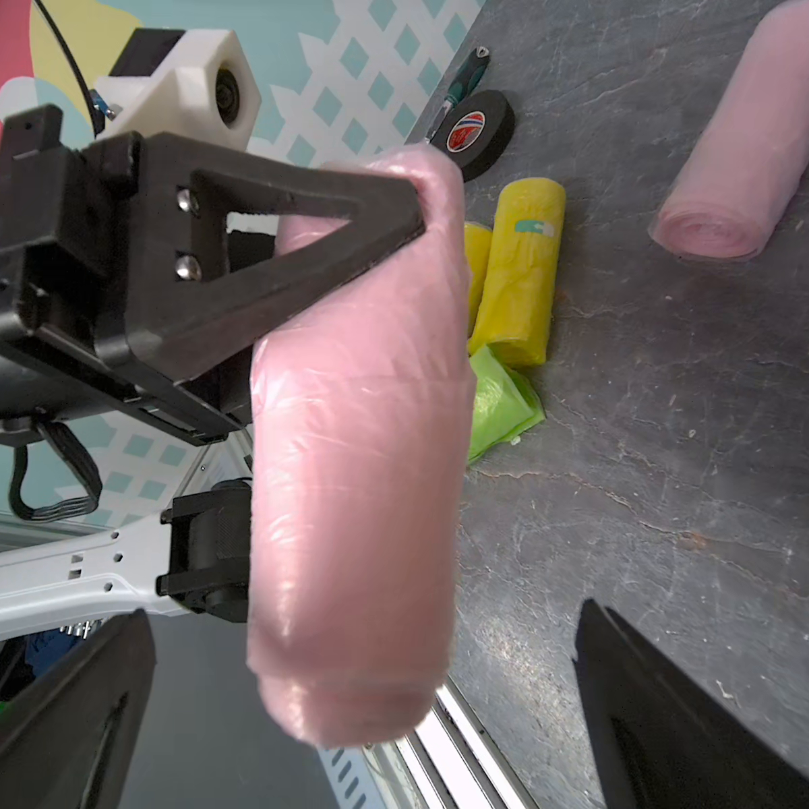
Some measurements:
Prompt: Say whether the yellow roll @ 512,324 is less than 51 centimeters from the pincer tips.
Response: yes

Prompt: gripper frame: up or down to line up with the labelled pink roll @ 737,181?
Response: It's up in the gripper's frame.

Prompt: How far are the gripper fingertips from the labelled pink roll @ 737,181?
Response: It measures 307 millimeters.

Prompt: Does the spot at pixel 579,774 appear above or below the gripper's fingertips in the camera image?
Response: The spot at pixel 579,774 appears below the gripper's fingertips in the camera image.

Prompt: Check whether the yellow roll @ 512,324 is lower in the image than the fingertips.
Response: No.

